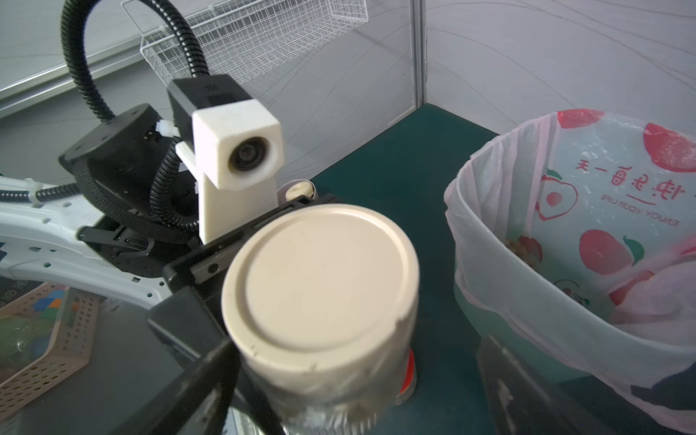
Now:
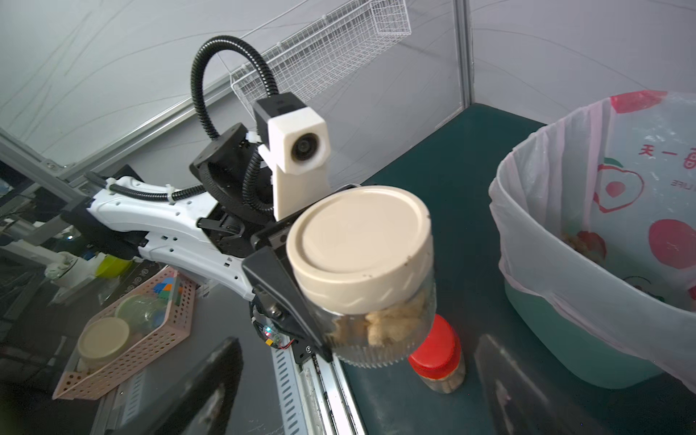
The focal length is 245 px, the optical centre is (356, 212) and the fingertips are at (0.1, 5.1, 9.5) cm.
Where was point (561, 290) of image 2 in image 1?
[516, 307]
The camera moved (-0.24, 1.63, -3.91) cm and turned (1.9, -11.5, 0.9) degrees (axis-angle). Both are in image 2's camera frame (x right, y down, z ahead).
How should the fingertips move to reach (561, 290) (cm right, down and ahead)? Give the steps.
Match in image 1: (516, 307)
Lens distortion: small
Without the rotation = (516, 307) rotated by (-1.9, 11.5, -0.9) degrees = (603, 331)
Shift in x = 603 - 561 = 42 px
Pixels from centre = 603 - 356 = 247 px
Depth = (focal length * move right - pixels from centre * move ahead) / shift = (245 * (-0.24) - 247 * (-3.91)) / 42 = (-58.8 - (-965.77)) / 42 = 906.97 / 42 = 21.6 cm
Right of the camera ~ 18.1 cm
Down from the camera ~ 6.5 cm
Offset = (right, down, depth) - fingertips = (18.1, 6.5, 21.6) - (0.1, 5.1, 9.5) = (18.0, 1.4, 12.1) cm
Between the fingers? no
